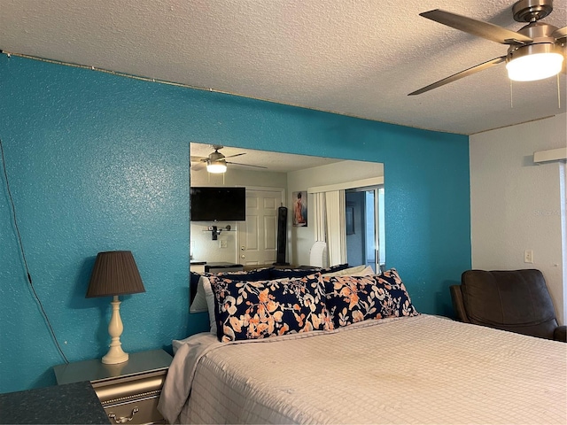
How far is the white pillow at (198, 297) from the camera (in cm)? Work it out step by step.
Edges: (200, 275), (203, 312)
Real size ≈ 23.1 cm
Size in pixels = √((203 - 200)² + (312 - 275)²) = 37 px
Focal length ≈ 420 px
Depth = focal length · real size / size in pixels = 420 · 23.1 / 37 = 262.2 cm
